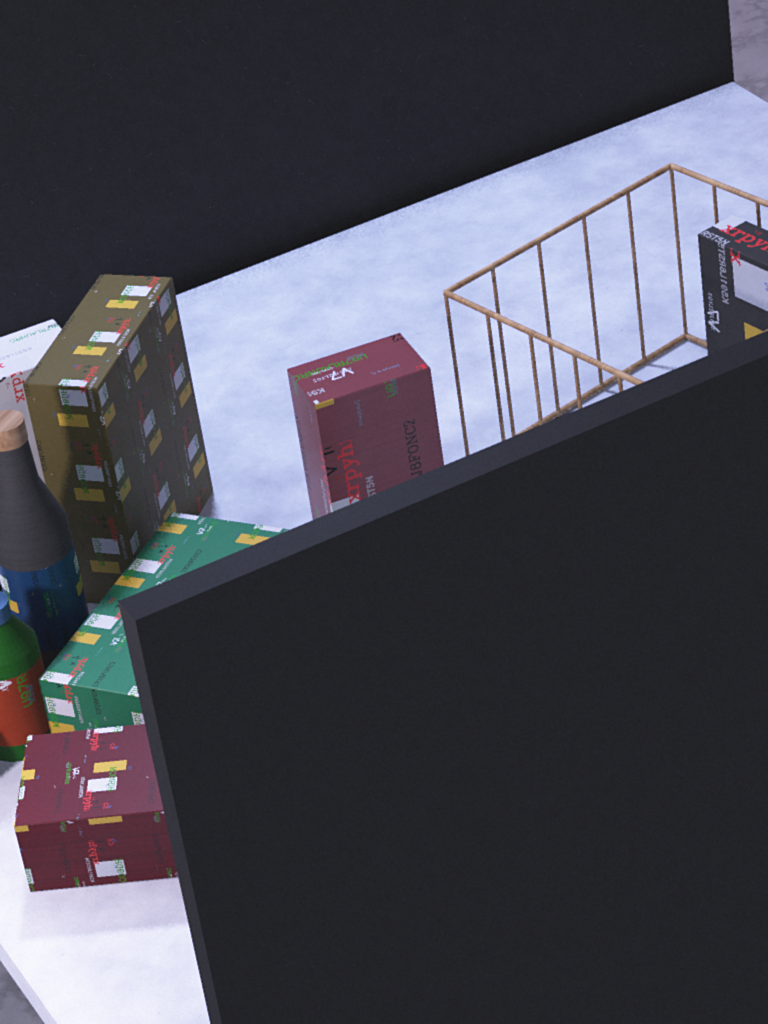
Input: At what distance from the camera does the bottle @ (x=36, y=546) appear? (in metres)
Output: 2.37 metres
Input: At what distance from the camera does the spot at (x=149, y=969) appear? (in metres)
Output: 2.17 metres
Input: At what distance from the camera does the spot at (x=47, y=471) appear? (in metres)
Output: 2.47 metres
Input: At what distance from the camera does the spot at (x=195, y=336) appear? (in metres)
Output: 2.86 metres
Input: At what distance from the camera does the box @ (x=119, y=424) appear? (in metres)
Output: 2.45 metres
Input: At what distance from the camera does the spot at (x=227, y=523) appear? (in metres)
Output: 2.49 metres
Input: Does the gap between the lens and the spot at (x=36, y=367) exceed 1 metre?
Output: yes
